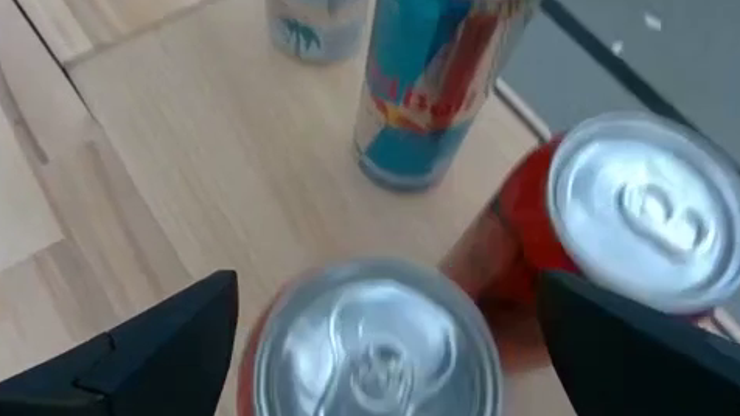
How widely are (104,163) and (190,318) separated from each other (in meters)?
0.264

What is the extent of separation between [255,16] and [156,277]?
0.165 metres

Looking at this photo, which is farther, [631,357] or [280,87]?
[280,87]

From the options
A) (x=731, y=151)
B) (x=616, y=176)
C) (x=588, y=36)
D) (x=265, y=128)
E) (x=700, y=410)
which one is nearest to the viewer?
(x=700, y=410)

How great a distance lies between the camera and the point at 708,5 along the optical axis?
1.603 metres

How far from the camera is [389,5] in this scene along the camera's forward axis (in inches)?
6.56

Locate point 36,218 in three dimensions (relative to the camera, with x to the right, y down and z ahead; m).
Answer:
(-0.195, 0.006, 0.283)

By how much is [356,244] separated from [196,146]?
0.328 ft

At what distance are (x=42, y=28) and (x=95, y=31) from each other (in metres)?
0.036

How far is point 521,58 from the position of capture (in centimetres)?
144.2

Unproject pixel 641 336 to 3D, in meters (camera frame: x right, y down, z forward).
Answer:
(0.040, 0.019, 0.077)

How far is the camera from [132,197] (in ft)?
0.966

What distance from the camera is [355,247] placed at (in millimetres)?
251

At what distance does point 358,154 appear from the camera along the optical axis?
0.851 feet

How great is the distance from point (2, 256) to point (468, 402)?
0.281 metres

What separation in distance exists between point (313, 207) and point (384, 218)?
1.45 inches

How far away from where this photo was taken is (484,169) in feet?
0.903

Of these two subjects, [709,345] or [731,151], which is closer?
[709,345]

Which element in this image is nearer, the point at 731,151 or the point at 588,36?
the point at 731,151

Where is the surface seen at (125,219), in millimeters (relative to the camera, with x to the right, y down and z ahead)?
(-144, 7, 289)

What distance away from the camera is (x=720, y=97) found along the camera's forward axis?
57.72 inches

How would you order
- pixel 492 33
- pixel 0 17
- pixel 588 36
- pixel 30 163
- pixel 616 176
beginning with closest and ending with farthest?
pixel 616 176, pixel 492 33, pixel 30 163, pixel 0 17, pixel 588 36

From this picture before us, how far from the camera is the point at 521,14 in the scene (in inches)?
6.16
